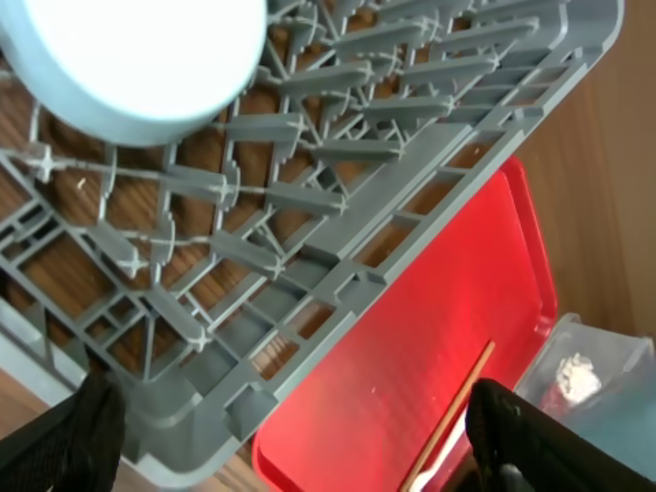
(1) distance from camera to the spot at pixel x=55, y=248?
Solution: 24.6 cm.
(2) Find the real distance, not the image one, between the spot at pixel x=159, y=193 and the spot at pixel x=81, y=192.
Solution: I'd say 4.5 cm.
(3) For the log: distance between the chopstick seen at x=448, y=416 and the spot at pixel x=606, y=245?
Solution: Somewhere around 39.0 cm.
